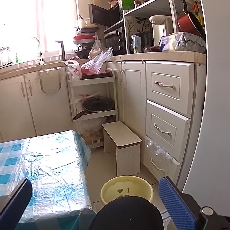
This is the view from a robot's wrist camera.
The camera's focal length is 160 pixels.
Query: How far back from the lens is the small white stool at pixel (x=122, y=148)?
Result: 92.1 cm
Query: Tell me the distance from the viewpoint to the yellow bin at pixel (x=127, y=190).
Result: 68.1 cm
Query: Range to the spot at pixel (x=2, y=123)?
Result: 118.3 cm
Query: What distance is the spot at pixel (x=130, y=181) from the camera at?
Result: 66.7 cm
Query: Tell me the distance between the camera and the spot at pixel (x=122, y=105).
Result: 121.6 cm
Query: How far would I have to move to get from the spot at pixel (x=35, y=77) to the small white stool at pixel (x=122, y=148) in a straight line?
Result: 93.9 cm
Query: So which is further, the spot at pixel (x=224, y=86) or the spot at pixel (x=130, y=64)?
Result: The spot at pixel (x=130, y=64)
